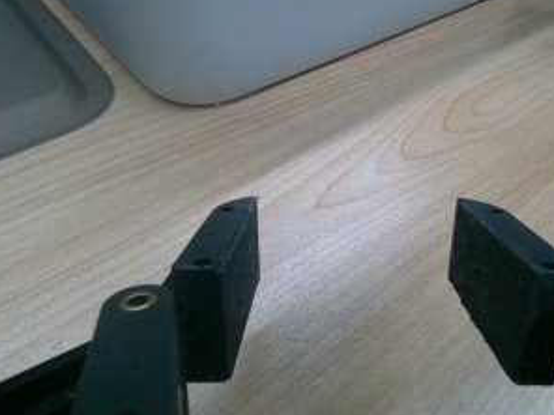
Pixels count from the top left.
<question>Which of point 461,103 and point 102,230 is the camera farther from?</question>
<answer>point 461,103</answer>
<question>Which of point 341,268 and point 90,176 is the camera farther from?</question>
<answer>point 90,176</answer>
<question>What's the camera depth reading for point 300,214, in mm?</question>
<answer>144</answer>
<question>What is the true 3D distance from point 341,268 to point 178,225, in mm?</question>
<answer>56</answer>
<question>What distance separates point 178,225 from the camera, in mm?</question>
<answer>140</answer>
